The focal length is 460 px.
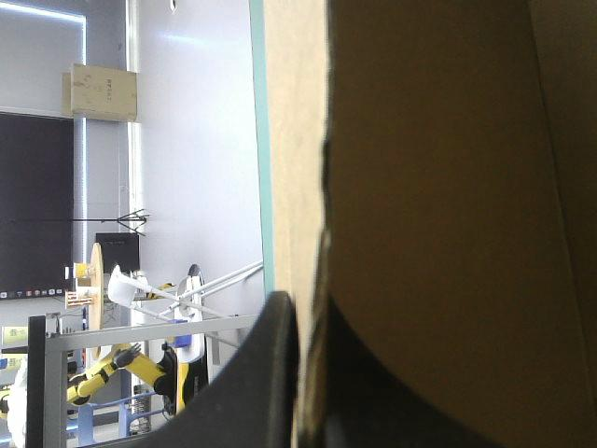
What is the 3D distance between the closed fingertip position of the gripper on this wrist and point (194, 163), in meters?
2.876

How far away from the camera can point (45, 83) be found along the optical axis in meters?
4.209

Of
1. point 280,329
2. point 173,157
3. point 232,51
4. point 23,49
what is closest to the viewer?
point 280,329

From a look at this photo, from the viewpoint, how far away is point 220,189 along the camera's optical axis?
254.9 cm

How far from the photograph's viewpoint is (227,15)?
8.294 ft

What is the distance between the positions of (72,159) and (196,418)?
179.63 inches

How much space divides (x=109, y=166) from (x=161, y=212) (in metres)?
1.129

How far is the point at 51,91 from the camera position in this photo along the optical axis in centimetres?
422.0

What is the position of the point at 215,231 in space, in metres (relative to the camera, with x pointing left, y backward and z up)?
(0.447, -2.588, -0.168)

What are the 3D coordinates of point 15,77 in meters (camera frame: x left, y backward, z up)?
(2.457, -4.104, 1.086)

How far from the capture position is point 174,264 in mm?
3165

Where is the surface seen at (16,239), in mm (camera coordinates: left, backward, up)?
(2298, -3850, -316)

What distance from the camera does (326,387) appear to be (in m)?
0.074

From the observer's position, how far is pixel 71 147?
4171 mm

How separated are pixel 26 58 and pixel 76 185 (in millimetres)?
1232

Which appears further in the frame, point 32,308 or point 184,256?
point 32,308

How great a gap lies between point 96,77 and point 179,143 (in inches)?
58.64

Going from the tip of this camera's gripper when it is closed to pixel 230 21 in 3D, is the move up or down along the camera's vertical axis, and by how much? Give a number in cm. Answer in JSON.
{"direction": "up", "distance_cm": 100.0}

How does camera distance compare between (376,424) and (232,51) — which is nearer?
(376,424)

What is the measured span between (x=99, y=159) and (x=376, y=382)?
4544mm

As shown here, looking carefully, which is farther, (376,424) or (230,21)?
(230,21)

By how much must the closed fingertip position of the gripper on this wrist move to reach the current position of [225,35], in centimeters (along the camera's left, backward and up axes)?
(38.3, -242.9, 94.1)

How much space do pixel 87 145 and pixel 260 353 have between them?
4.551 metres

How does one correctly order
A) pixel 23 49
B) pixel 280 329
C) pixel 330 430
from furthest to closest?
pixel 23 49, pixel 280 329, pixel 330 430

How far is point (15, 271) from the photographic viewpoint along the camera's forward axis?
12.497 feet

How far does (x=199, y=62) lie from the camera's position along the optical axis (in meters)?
2.902

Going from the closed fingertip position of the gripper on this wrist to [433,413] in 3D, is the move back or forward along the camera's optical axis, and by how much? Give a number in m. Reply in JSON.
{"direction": "back", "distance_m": 0.055}
